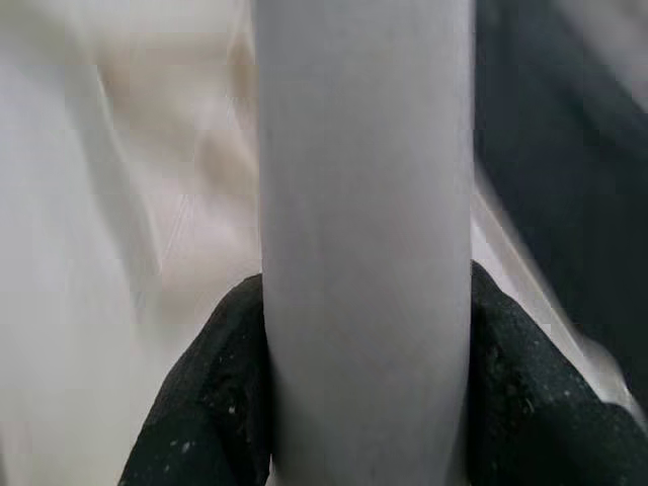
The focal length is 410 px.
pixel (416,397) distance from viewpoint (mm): 60
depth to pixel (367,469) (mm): 62
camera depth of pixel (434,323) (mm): 60
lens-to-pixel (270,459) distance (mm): 70
